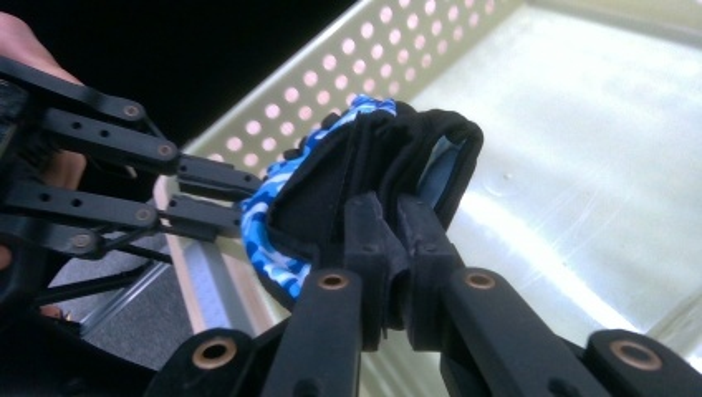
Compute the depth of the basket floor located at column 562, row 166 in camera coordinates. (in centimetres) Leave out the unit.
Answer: 19.6
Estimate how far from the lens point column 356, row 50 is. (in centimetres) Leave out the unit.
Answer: 22.3
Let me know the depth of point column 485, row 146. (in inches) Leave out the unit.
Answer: 8.7
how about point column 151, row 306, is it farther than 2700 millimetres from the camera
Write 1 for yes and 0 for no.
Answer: 0
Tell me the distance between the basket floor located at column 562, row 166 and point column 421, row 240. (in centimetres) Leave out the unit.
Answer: 15.8
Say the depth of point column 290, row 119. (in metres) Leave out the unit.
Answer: 0.228
